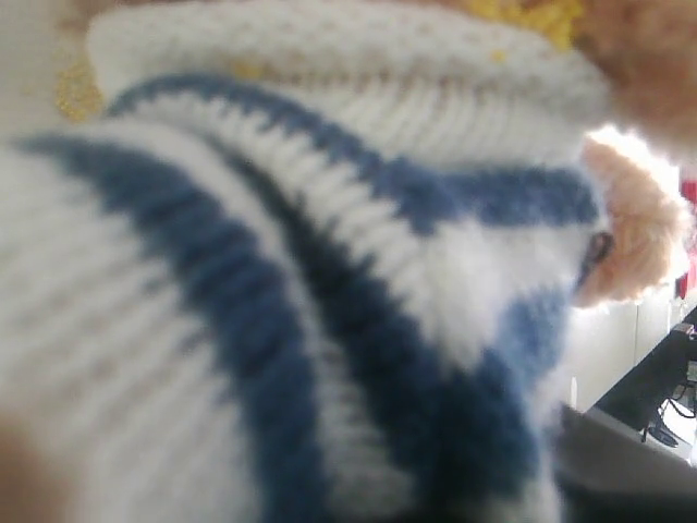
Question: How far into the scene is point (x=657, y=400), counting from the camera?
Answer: 45.3 inches

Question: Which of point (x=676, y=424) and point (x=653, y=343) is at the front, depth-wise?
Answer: point (x=653, y=343)

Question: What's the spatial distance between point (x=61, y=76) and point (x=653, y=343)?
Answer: 37.7 inches

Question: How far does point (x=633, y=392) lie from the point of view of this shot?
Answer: 45.2 inches

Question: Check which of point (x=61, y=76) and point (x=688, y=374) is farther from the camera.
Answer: point (x=688, y=374)

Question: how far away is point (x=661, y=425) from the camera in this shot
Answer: 47.6 inches

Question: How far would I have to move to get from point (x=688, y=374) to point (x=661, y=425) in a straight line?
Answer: 7.6 inches

